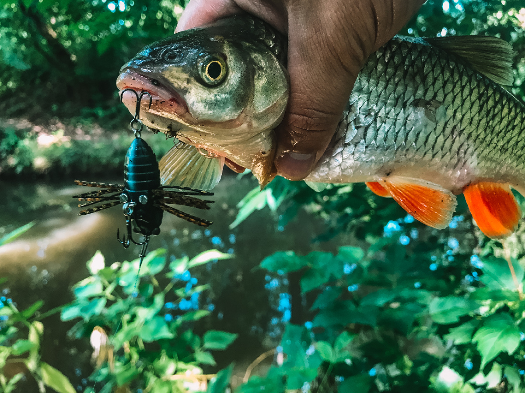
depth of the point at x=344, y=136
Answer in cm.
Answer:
18.9 centimeters
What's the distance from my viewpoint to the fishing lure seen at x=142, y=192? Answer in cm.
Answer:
13.7 centimeters
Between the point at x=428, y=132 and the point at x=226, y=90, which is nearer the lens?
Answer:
the point at x=226, y=90
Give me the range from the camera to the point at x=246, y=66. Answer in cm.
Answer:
14.6 centimeters
